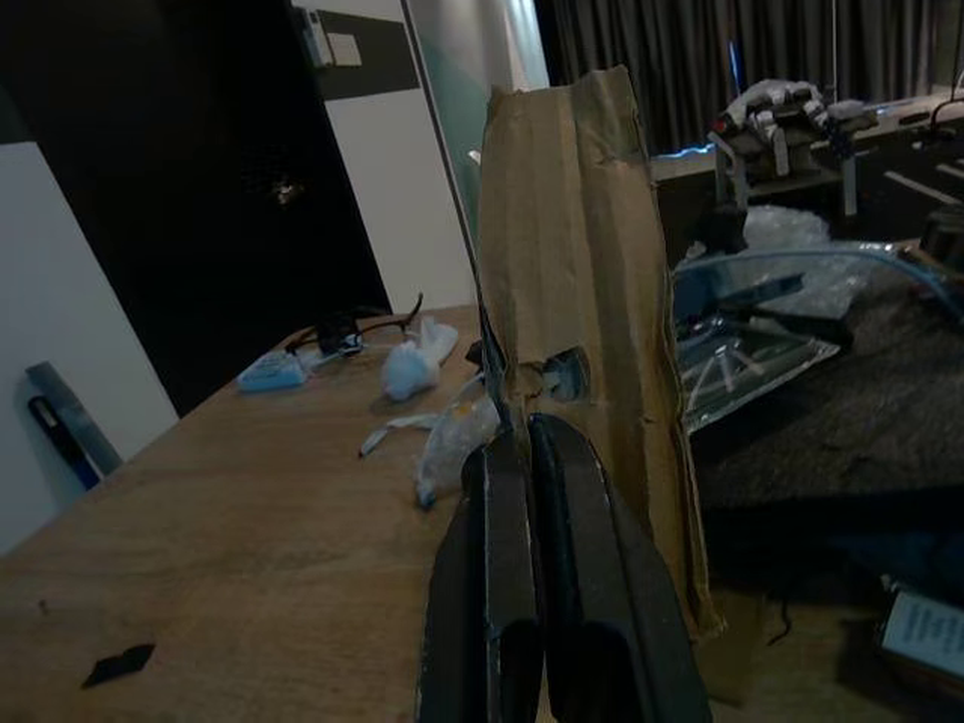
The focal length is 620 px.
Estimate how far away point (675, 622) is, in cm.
6.7
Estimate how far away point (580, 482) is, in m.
0.084
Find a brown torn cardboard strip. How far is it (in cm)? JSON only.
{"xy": [574, 277], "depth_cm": 13.8}
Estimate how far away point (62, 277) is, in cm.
87.0
